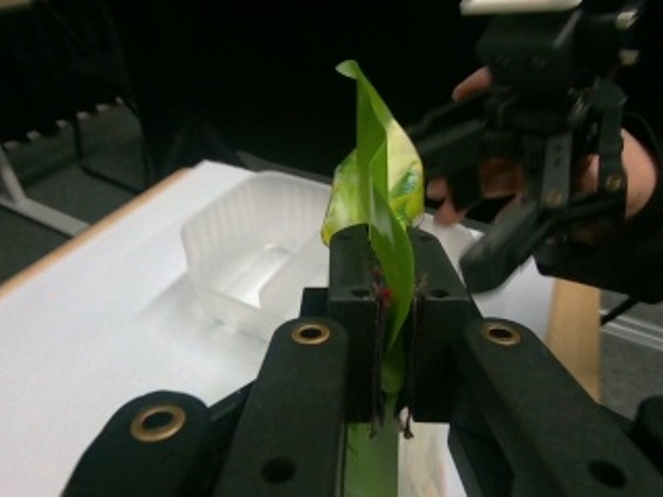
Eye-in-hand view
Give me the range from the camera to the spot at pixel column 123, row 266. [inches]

approximately 19.5 inches

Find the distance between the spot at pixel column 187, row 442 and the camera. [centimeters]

approximately 5.1 centimeters

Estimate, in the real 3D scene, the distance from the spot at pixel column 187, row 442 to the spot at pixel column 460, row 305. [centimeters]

approximately 4.6 centimeters

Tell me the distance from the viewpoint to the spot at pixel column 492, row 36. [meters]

approximately 0.214 meters

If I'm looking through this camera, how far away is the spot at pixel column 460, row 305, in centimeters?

approximately 7.4 centimeters

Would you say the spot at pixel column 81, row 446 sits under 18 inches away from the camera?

yes

